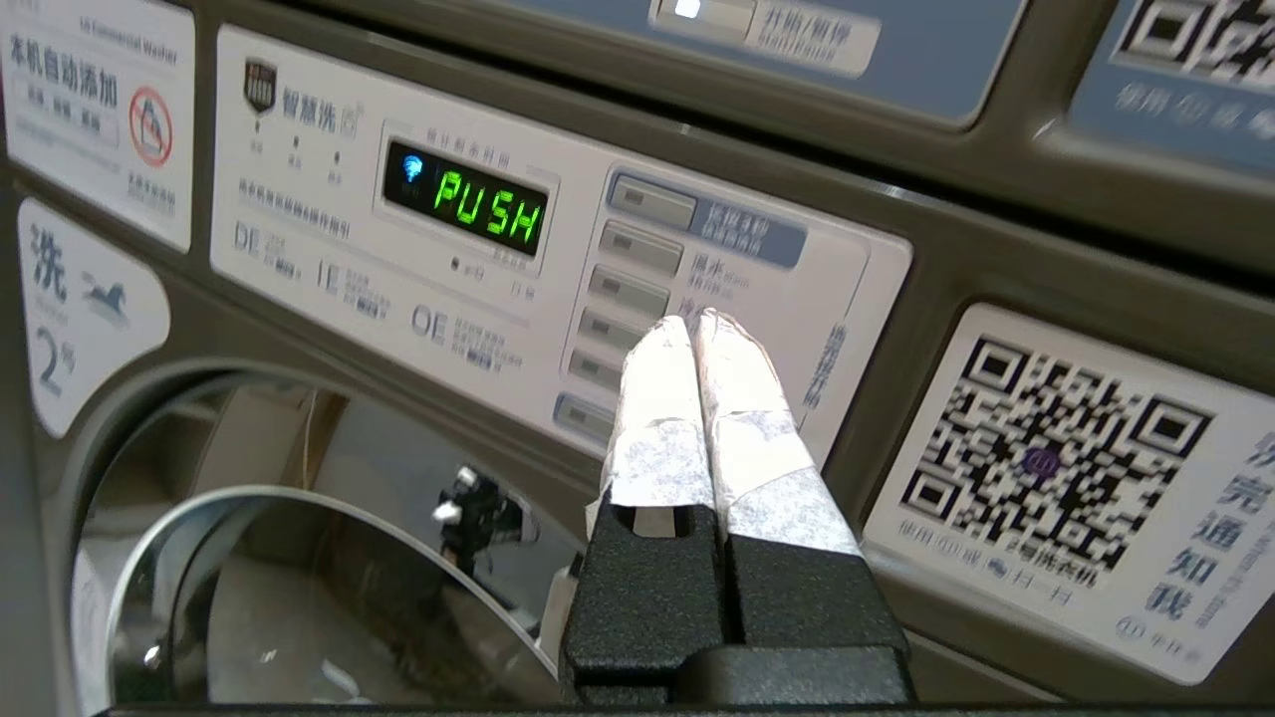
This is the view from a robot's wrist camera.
For it to be horizontally centred in the picture, the QR label would have to travel to the left.
In the photo, the green display appears, relative to the QR label, more to the left.
Looking at the image, the green display is positioned relative to the QR label in this vertical direction: up.
